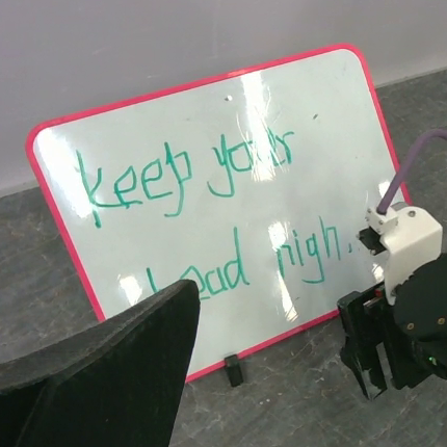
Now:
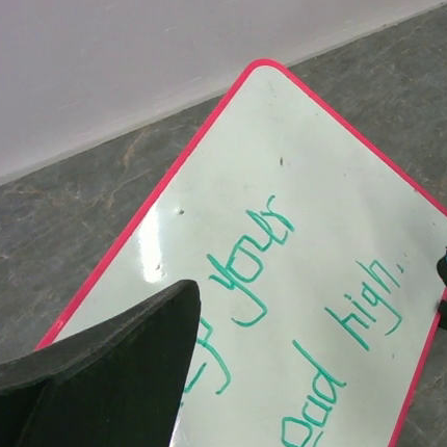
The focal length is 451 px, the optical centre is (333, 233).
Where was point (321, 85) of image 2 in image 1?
hidden
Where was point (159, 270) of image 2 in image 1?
hidden
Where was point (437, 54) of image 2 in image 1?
[399, 123]
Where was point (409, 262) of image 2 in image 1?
hidden
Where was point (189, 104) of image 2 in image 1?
hidden
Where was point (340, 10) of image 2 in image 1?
hidden
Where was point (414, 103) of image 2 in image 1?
hidden
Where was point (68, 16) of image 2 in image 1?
[54, 56]
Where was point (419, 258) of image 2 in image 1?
hidden
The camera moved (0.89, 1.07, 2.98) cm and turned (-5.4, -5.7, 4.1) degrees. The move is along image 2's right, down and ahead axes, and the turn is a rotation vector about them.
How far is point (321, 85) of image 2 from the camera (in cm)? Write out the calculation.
Match in image 1: hidden, so can't triangulate
Depth by eye: about 65.2 cm
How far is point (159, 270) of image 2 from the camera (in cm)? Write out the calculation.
Match in image 1: hidden, so can't triangulate
Depth by eye: about 30.9 cm
